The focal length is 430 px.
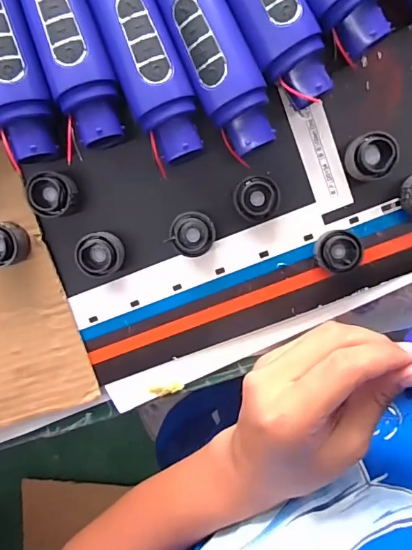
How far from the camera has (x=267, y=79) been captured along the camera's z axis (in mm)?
261

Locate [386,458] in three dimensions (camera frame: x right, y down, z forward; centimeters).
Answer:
(12.9, 13.1, 30.3)

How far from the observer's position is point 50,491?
3.789 ft

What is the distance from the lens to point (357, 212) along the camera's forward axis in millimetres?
295

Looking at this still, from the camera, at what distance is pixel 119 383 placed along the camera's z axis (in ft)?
1.05

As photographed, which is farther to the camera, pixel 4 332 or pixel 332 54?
pixel 4 332

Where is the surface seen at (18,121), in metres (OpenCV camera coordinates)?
(-0.114, -0.093, 0.266)

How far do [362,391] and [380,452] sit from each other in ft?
0.35

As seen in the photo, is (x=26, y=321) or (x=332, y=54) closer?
(x=332, y=54)

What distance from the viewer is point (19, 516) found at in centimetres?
115.0

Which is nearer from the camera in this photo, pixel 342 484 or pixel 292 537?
pixel 292 537

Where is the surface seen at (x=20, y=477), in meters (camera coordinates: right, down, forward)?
(-0.490, 0.537, 1.138)

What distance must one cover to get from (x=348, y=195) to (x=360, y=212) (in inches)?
0.57

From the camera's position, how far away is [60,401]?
320 mm

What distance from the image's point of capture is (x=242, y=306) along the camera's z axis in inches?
12.11

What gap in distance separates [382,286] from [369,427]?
0.343 feet

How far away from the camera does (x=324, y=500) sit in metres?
0.28

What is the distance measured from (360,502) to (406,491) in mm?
30

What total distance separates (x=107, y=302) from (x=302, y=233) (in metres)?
0.15

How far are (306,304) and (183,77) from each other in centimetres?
16.8

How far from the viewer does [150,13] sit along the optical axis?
25.1cm
